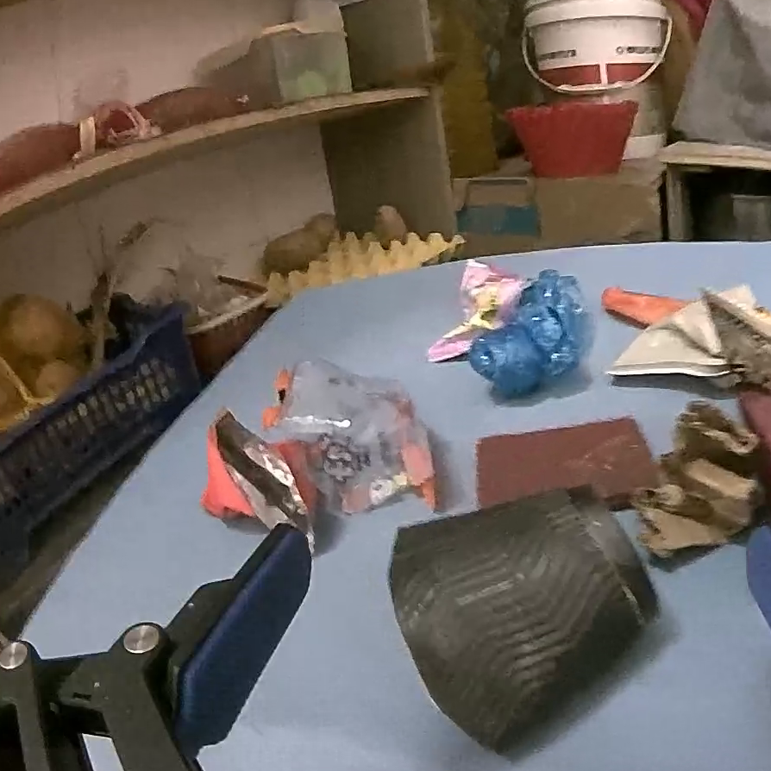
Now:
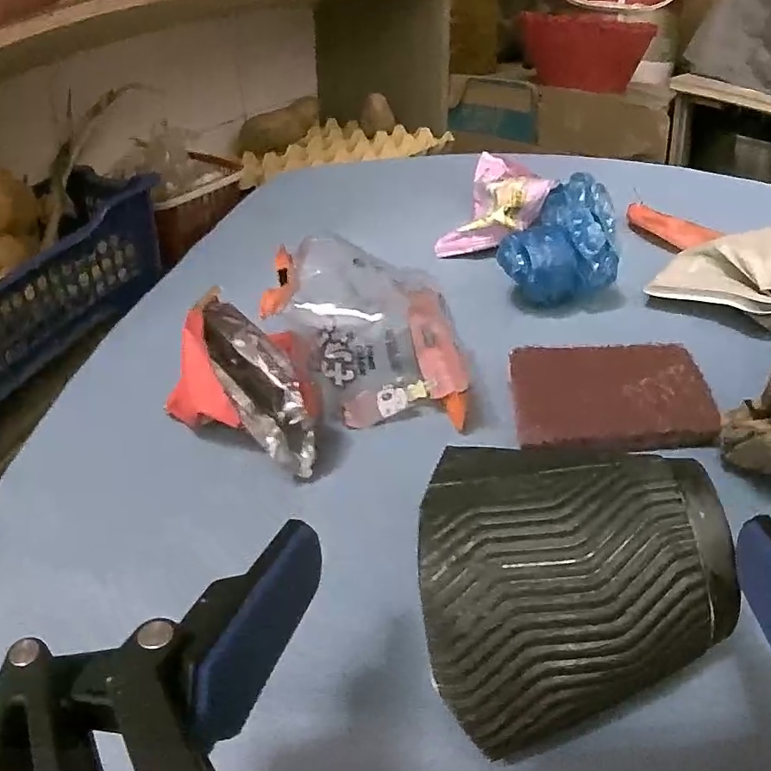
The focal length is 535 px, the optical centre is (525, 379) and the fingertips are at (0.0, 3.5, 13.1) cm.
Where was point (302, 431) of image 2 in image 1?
[306, 518]
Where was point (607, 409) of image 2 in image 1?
[556, 481]
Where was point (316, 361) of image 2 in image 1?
[319, 462]
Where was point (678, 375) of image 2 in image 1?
[621, 445]
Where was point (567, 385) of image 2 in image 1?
[523, 464]
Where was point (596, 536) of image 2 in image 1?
[520, 562]
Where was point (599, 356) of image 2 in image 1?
[553, 436]
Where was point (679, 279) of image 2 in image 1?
[639, 356]
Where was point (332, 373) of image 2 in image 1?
[334, 471]
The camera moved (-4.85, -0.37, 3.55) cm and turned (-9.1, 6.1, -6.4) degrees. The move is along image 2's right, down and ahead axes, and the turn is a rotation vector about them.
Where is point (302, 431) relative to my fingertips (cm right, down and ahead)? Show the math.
Match in image 1: (306, 518)
Lens distortion: too large to triangulate
Depth by eye ≈ 18.0 cm
Right of the camera ≈ -8.1 cm
Down from the camera ≈ 1.9 cm
Offset = (right, down, depth) - fingertips = (-8.1, 1.9, 18.0) - (0.0, 3.5, 13.1) = (-8.1, -1.6, 4.9) cm
If I closed now, would that point be between the fingertips? no
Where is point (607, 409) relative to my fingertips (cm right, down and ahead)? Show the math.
Match in image 1: (556, 481)
Lens distortion: small
With the camera's turn undone = (556, 481) rotated by (9.1, -6.1, 6.4) degrees = (492, 395)
Shift in x = 492 - 607 = -115 px
Pixels from centre = 492 - 525 = -33 px
Depth = (focal length · move right - pixels from centre · move ahead) / shift = (535 · (-4.85) - (-33) · 3.55) / (-115) = (-2594.75 - (-117.15)) / (-115) = -2477.6 / (-115) = 21.5 cm
Right of the camera = (x - centre x) · depth / focal length = (607 - 525) · 21.5 / 535 = 3.3 cm
Down from the camera = (y - centre y) · depth / focal length = (409 - 379) · 21.5 / 535 = 1.2 cm
Offset = (right, down, depth) - fingertips = (3.3, 1.2, 21.5) - (0.0, 3.5, 13.1) = (3.3, -2.3, 8.4) cm
If I closed now, would that point be between the fingertips? no
